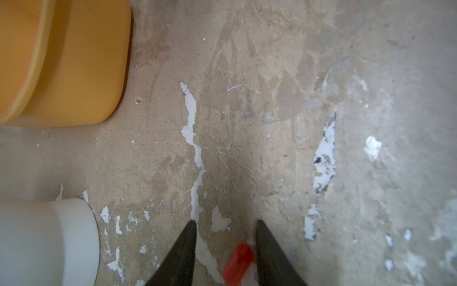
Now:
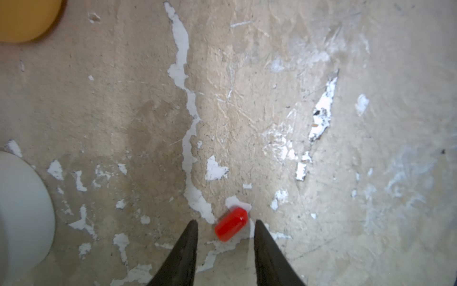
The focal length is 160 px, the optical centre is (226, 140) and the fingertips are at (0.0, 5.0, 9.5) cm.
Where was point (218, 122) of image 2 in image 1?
[220, 173]
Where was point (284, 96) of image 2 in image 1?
[280, 145]
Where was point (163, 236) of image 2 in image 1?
out of view
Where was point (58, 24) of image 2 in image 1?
[119, 108]
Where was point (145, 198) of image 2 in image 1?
[161, 245]
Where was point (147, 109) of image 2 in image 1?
[166, 163]
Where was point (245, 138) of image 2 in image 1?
[246, 188]
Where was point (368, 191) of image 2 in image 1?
[412, 264]
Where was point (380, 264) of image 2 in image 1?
out of view
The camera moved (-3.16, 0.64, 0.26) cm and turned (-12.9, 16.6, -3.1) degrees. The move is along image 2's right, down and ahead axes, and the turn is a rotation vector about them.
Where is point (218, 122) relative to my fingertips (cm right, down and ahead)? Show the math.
Match in image 1: (220, 173)
Lens distortion: small
Corrected for the turn = (220, 173) rotated by (12.9, -16.6, 3.1) degrees = (171, 135)
Shift in x = 171 - 218 = -47 px
Pixels from centre = 171 - 226 = -55 px
Depth = (focal length × move right - pixels from centre × move ahead) / shift = (160 × (-3.16) - (-55) × 0.26) / (-47) = (-505.6 - (-14.3)) / (-47) = -491.3 / (-47) = 10.5 cm
Right of the camera = (x - centre x) × depth / focal length = (218 - 226) × 10.5 / 160 = -0.5 cm
Down from the camera = (y - centre y) × depth / focal length = (122 - 140) × 10.5 / 160 = -1.2 cm
From the fingertips = (right, down, depth) - fingertips = (-0.5, -1.2, 10.5) - (0.0, 5.0, 9.5) = (-0.5, -6.2, 1.0) cm
Between the fingers? no
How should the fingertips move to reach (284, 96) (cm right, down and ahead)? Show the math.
Match in image 1: (280, 145)
Lens distortion: small
Corrected for the turn = (280, 145) rotated by (12.9, -16.6, 3.1) degrees = (233, 111)
Shift in x = 233 - 284 = -51 px
Pixels from centre = 233 - 226 = 7 px
Depth = (focal length × move right - pixels from centre × move ahead) / shift = (160 × (-3.16) - 7 × 0.26) / (-51) = (-505.6 - 1.82) / (-51) = -507.42 / (-51) = 9.9 cm
Right of the camera ≈ 3.6 cm
Down from the camera ≈ -2.5 cm
From the fingertips = (right, down, depth) - fingertips = (3.6, -2.5, 9.9) - (0.0, 5.0, 9.5) = (3.6, -7.5, 0.4) cm
Between the fingers? no
